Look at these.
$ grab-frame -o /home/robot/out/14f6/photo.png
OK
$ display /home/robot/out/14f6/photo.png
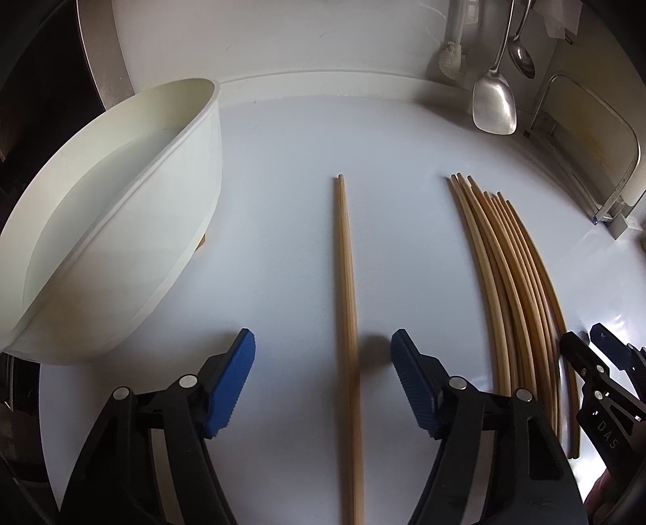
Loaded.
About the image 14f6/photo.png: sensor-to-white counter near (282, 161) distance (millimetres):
200
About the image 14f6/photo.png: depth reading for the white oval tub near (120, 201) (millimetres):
66
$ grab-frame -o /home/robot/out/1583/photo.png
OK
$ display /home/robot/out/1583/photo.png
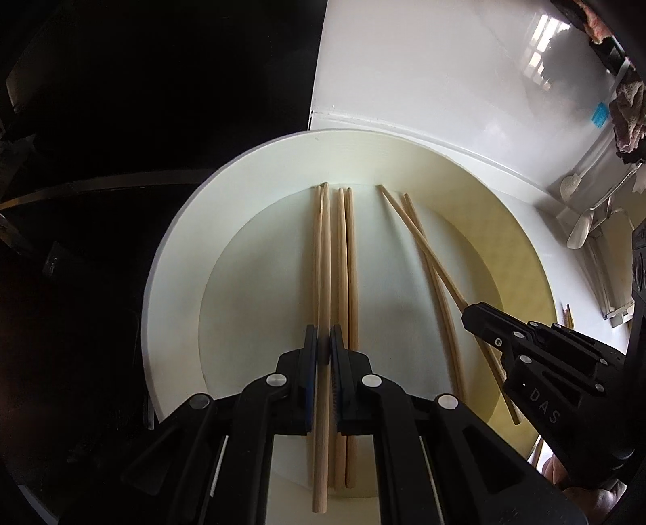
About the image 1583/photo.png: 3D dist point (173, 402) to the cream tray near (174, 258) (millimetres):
80
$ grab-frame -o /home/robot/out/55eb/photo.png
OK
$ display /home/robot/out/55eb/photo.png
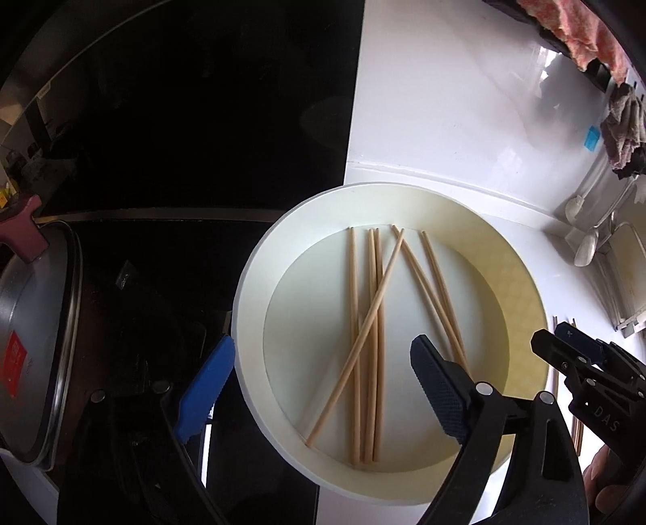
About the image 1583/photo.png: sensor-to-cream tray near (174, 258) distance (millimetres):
125
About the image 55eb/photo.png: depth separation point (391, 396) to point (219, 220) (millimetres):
128
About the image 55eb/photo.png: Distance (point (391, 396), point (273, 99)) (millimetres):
293
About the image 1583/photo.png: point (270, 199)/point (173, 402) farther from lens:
point (270, 199)
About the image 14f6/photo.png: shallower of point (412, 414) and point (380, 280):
point (412, 414)
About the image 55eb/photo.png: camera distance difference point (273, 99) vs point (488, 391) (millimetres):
128
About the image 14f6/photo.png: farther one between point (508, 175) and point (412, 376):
point (508, 175)
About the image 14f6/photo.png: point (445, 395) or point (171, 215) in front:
point (445, 395)
